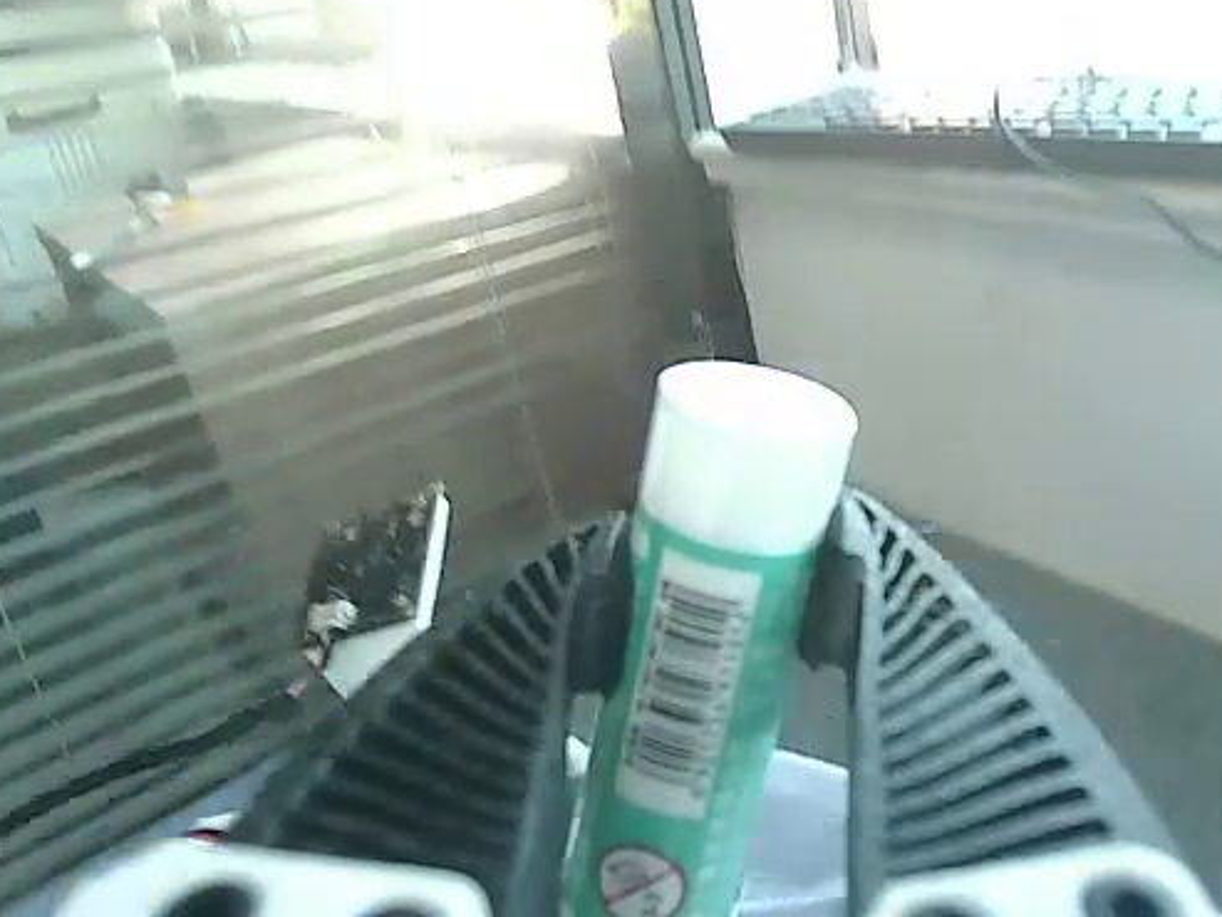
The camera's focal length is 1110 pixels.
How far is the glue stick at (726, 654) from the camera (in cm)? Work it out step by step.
True size ≈ 1.8 cm
Endpoints: (628, 634), (789, 667)
Size in the image = √((789 - 628)² + (667 - 634)²) = 164 px
Depth = focal length · true size / size in the image = 1110 · 1.8 / 164 = 12.2 cm
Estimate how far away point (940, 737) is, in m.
0.090
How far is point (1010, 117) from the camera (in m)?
0.565
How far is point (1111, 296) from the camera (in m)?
0.593
